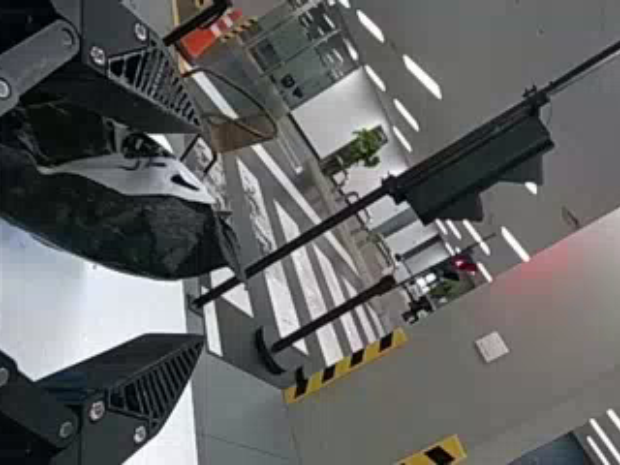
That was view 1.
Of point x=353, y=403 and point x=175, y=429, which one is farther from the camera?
Point x=353, y=403.

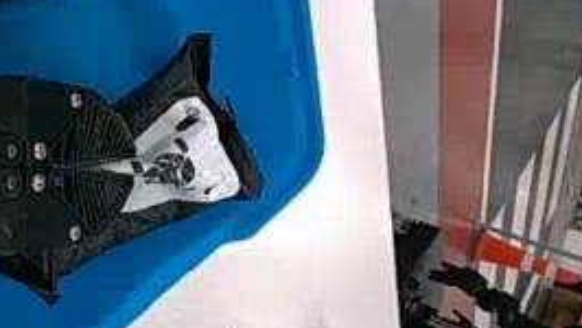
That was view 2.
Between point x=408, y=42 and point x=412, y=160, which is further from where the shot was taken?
Point x=412, y=160.

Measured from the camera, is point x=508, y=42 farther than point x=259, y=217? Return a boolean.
True

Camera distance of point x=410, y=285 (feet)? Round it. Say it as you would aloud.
Six feet.

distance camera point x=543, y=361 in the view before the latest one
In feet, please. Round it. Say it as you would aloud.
Six feet.

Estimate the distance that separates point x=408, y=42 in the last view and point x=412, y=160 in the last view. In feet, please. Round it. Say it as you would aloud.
Two feet.

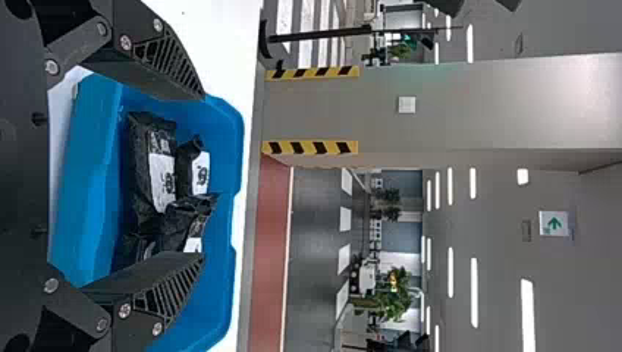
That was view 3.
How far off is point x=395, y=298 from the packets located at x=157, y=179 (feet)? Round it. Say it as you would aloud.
Thirty-one feet.

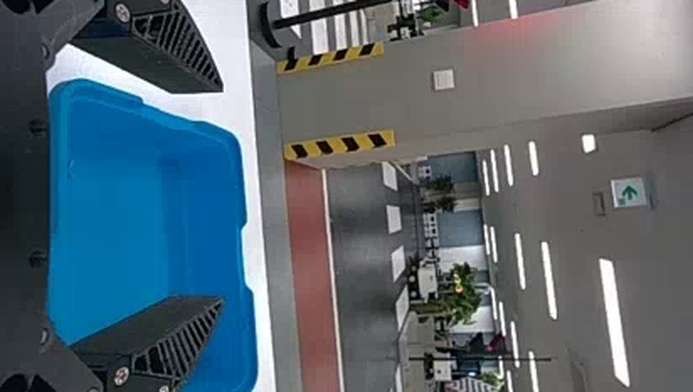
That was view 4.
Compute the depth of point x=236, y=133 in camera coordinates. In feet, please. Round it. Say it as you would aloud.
Two feet.

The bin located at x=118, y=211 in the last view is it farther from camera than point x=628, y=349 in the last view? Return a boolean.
False

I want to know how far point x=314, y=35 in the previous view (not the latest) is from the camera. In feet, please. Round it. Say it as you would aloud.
Nine feet.

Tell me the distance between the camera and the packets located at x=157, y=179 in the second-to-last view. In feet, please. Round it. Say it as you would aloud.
One foot.

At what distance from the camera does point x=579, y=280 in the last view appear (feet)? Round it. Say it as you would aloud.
Sixteen feet.

